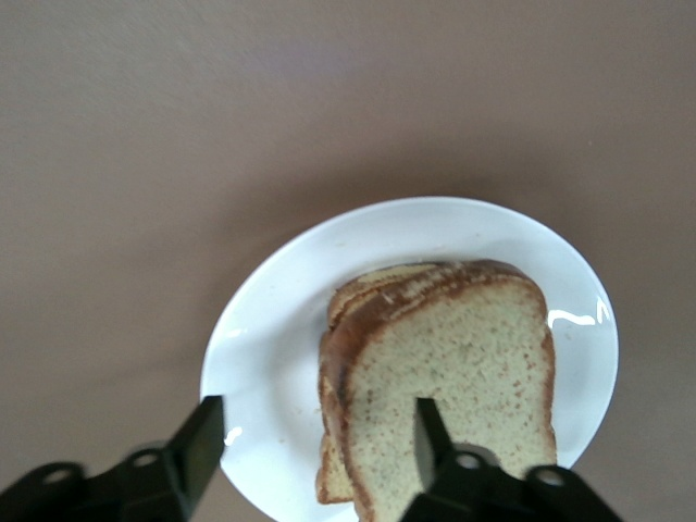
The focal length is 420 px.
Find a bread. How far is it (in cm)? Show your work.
Pixel: (458, 334)
Opposite edges: (327, 423), (551, 344)
Apparent size = √((551 − 327)² + (423 − 344)²) = 238 px
Actual size ≈ 10.9 cm
Depth = focal length × actual size ÷ apparent size = 420 × 10.9 ÷ 238 = 19.2 cm
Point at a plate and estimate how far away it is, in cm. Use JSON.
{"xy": [259, 363], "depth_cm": 21.2}
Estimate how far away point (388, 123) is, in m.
0.206
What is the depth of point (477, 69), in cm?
20.1
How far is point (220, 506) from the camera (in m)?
0.258
